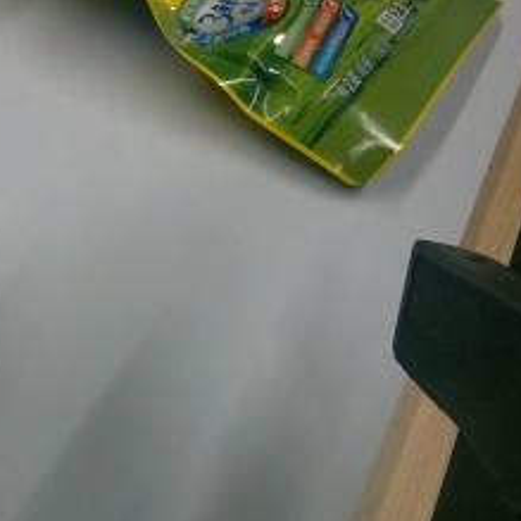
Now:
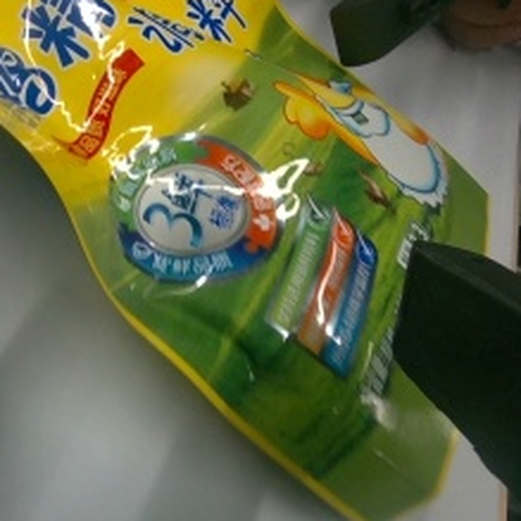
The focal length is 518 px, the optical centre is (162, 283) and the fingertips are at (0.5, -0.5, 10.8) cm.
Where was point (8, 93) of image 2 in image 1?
out of view
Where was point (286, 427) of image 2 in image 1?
[286, 115]
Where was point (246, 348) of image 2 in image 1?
[257, 71]
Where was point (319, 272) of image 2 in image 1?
[309, 26]
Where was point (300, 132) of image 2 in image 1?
out of view
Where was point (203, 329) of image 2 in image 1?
[231, 65]
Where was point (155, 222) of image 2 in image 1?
[205, 22]
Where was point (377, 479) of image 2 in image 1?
[351, 143]
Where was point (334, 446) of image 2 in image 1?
[318, 122]
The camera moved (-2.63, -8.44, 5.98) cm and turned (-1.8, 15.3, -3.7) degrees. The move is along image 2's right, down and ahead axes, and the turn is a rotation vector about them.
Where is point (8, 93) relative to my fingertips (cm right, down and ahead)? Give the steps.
Match in image 1: out of view, so can't triangulate
Depth by eye ≈ 11.7 cm
Right of the camera = (x - centre x) × depth / focal length = (8 - 162) × 11.7 / 518 = -3.5 cm
Down from the camera = (y - centre y) × depth / focal length = (93 - 283) × 11.7 / 518 = -4.3 cm
Offset = (right, down, depth) - fingertips = (-3.5, -4.3, 11.7) - (0.5, -0.5, 10.8) = (-4.0, -3.8, 0.9) cm
Between the fingers? no
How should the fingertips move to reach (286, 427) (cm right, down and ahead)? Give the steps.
Match in image 1: (286, 115)
Lens distortion: small
Corrected for the turn = (286, 115) rotated by (1.8, -15.3, 3.7) degrees = (157, 106)
Parallax in y = 106 - 427 = -321 px
Pixels from centre = 106 - 283 = -177 px
Depth = (focal length × move down - pixels from centre × move ahead) / parallax = (518 × (-8.44) - (-177) × 5.98) / (-321) = (-4371.92 - (-1058.46)) / (-321) = -3313.46 / (-321) = 10.3 cm
Right of the camera = (x - centre x) × depth / focal length = (286 - 162) × 10.3 / 518 = 2.5 cm
Down from the camera = (y - centre y) × depth / focal length = (427 - 283) × 10.3 / 518 = 2.9 cm
Offset = (right, down, depth) - fingertips = (2.5, 2.9, 10.3) - (0.5, -0.5, 10.8) = (2.0, 3.4, -0.5) cm
Between the fingers? no
